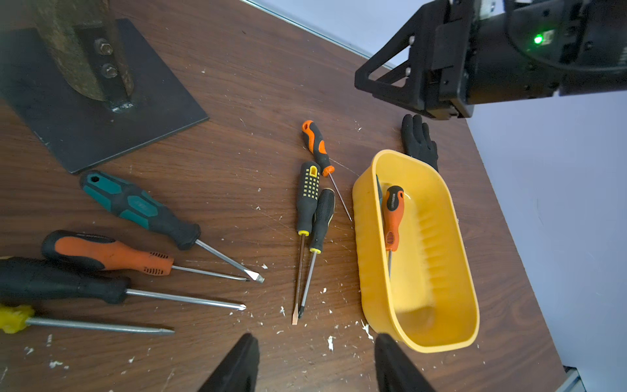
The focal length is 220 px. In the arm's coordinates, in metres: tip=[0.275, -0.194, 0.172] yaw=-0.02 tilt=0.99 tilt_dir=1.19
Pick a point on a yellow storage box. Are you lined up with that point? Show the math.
Yellow storage box: pixel (369, 258)
Where the gripper would land if it went straight down: (240, 326)
Gap right in the picture ≈ 0.142 m
Gap up in the picture ≈ 0.072 m
Picture right, in the arm's axes = (cos(yaw), sin(yaw)) = (cos(-0.02), sin(-0.02)) = (1.000, -0.020)
Picture up, in the arm's axes = (-sin(yaw), cos(yaw)) = (0.020, 1.000)
Move = gap right × picture right + gap up × picture up = 0.142 × (1.000, -0.020) + 0.072 × (0.020, 1.000) = (0.143, 0.069) m
Target = tip + move = (0.275, -0.194) + (0.143, 0.069) = (0.418, -0.125) m
Distance to move = √(0.143² + 0.069²) = 0.159 m
Lined up (within 0.02 m)? 0.159 ≥ 0.02, so no
